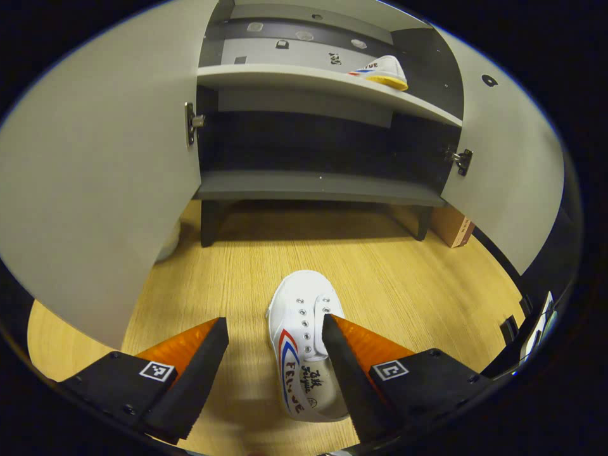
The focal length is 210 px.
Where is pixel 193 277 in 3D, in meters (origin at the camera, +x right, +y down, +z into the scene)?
(-0.165, 0.086, 0.264)

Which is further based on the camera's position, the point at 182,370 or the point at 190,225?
the point at 190,225

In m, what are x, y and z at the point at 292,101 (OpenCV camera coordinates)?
(-0.016, -0.370, 0.425)

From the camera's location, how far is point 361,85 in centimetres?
20.6

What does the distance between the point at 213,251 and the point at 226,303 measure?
0.379ft

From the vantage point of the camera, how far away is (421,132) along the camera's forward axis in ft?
1.33

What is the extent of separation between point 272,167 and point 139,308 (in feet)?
1.15

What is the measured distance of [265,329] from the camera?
0.22 meters

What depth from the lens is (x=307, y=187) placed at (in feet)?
0.99

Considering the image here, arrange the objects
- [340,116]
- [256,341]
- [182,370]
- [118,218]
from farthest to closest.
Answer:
[340,116], [256,341], [118,218], [182,370]

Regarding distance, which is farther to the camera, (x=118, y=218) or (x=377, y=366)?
(x=118, y=218)

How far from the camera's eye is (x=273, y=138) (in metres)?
0.49

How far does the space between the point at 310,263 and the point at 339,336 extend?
0.21m

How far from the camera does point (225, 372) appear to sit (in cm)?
16.1

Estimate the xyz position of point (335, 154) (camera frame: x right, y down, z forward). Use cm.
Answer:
(8.8, -21.5, 49.0)

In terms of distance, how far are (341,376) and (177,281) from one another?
27.2 centimetres

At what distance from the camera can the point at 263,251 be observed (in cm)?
33.4

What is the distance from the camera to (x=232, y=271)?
0.29 m

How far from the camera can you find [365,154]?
0.53 m

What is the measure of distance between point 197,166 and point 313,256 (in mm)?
243

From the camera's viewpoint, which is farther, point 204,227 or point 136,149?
point 204,227

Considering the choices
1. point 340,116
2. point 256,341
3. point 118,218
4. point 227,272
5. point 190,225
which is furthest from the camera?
point 340,116

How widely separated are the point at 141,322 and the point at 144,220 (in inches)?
7.18
